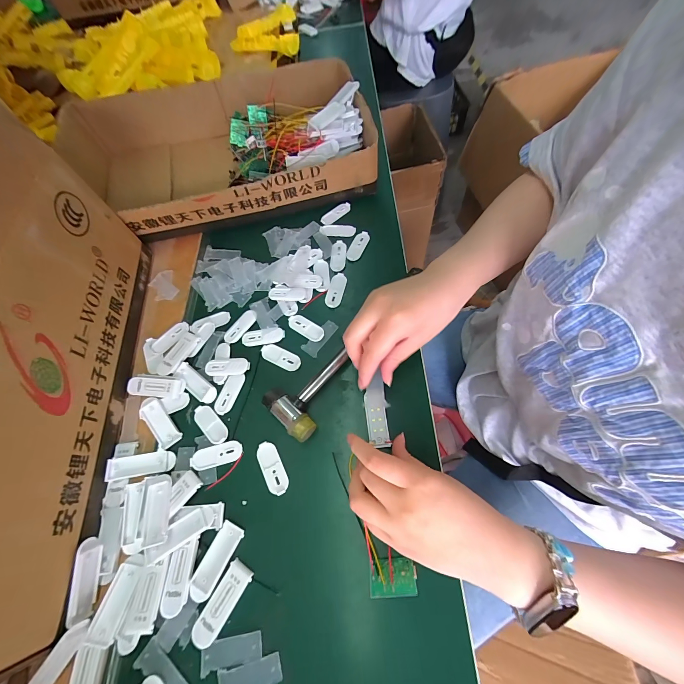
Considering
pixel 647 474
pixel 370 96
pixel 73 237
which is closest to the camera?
pixel 647 474

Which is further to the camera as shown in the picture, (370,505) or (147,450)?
(147,450)

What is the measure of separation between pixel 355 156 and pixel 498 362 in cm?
30.8

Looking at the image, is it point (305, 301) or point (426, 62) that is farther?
point (426, 62)

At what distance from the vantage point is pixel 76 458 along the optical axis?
0.254 metres

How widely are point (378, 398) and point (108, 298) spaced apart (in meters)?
0.311

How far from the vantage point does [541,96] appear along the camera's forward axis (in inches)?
37.10

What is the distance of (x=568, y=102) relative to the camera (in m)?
0.959

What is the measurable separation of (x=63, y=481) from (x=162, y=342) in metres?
0.158

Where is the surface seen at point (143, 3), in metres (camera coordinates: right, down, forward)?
(-0.510, -0.869, 0.752)

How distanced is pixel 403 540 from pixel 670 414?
0.192 meters

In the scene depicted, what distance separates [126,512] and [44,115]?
0.809m

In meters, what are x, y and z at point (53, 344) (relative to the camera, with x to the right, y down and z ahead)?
(-0.247, 0.003, 0.251)

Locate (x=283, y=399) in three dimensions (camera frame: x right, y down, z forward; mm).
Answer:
(-58, 57, 293)

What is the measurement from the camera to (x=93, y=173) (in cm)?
48.3

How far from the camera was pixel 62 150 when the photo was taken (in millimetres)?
450

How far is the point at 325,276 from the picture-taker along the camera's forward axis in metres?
0.377

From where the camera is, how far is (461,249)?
1.007ft

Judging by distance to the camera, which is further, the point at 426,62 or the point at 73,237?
the point at 426,62

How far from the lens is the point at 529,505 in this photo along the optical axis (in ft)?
1.276

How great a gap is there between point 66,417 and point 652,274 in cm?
44.3

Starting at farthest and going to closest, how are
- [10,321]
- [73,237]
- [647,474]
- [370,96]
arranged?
1. [370,96]
2. [73,237]
3. [10,321]
4. [647,474]

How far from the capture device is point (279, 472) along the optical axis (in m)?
0.282
